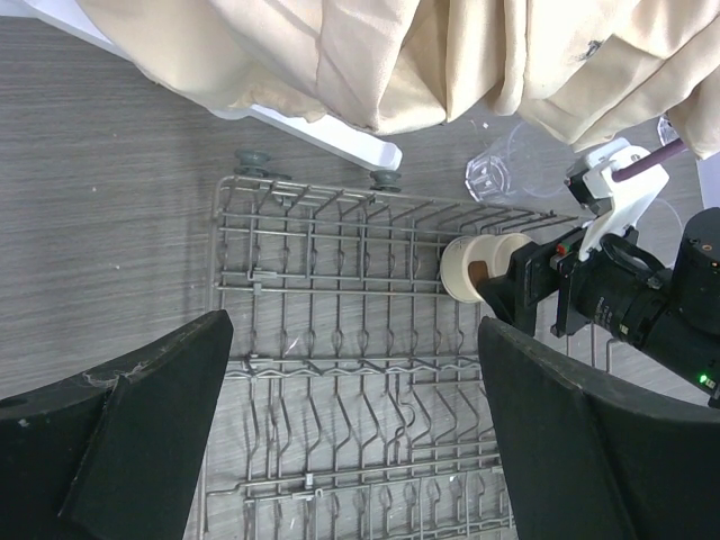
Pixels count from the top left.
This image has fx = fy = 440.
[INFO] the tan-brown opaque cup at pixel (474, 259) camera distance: 43.8 centimetres
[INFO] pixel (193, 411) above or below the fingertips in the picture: Below
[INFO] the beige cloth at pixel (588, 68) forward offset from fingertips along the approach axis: 11.0 centimetres
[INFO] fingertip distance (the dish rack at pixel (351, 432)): 34.2 centimetres
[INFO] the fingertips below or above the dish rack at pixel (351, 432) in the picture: Above
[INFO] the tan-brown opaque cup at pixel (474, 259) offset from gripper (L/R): Right 11.5 centimetres
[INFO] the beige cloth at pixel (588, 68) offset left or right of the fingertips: Right 10.3 centimetres
